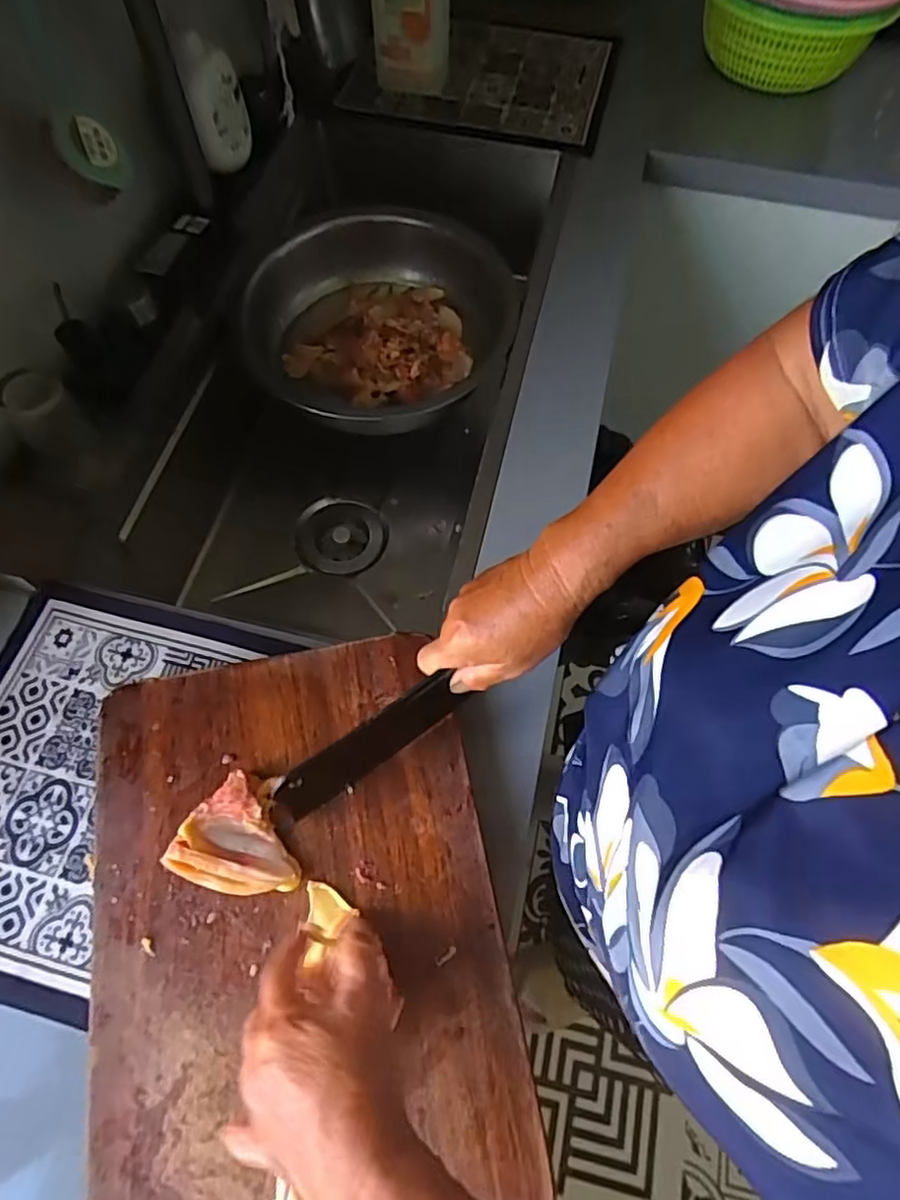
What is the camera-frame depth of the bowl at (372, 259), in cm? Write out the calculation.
Edges: (238, 324), (517, 324)
Physical size across the view ≈ 35.9 cm
Size in pixels = 517 - 238 = 279 px
Focal length ≈ 620 px
Distance from the camera = focal length × physical size / size in pixels = 620 × 35.9 / 279 = 79.8 cm
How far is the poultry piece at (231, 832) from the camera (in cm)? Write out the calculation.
Edges: (160, 861), (297, 861)
Physical size across the view ≈ 9.8 cm
Size in pixels = 297 - 160 = 137 px
Distance from the camera = focal length × physical size / size in pixels = 620 × 9.8 / 137 = 44.4 cm
